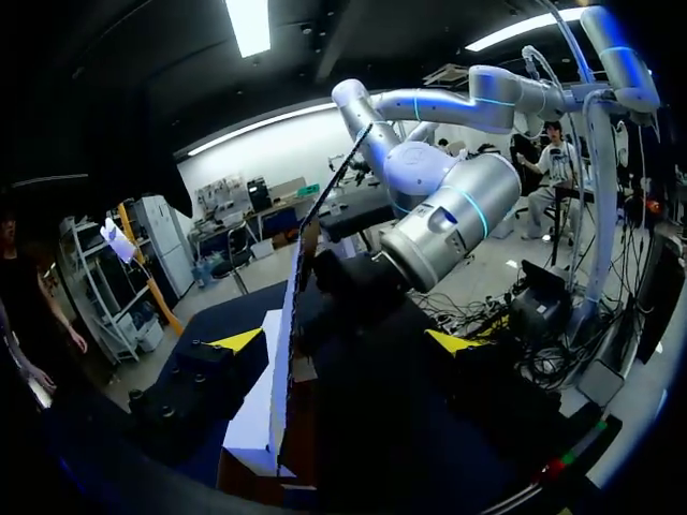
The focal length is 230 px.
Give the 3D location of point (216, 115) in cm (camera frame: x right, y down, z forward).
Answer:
(-261.8, -277.4, 343.1)

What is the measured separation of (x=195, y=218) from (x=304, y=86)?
3.671m

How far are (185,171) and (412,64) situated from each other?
575.0 centimetres

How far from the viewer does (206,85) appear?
99.05 inches

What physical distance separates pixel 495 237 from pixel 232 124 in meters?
4.824

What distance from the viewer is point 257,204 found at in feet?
13.427

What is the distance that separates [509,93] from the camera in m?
0.308

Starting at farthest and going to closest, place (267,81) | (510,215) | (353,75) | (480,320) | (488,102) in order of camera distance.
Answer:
(353,75)
(267,81)
(510,215)
(480,320)
(488,102)

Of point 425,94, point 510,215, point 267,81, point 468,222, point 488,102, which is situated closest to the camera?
point 468,222

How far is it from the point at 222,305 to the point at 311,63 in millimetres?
4357

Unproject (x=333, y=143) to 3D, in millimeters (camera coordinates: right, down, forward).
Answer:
(-264, -2365, 4529)

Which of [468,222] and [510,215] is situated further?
[510,215]

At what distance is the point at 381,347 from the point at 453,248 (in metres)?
0.214

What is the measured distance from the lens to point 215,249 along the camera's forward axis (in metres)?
4.170

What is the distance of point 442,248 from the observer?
248 mm

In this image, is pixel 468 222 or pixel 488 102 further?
pixel 488 102

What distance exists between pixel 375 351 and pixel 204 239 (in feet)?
15.092

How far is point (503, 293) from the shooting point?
4.419 ft

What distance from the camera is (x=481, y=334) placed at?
3.560ft

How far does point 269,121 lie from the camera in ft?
13.045

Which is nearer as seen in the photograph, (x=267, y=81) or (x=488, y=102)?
(x=488, y=102)

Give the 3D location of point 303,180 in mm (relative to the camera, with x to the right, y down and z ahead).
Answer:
(-884, -1494, 4539)

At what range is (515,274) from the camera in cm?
147.8
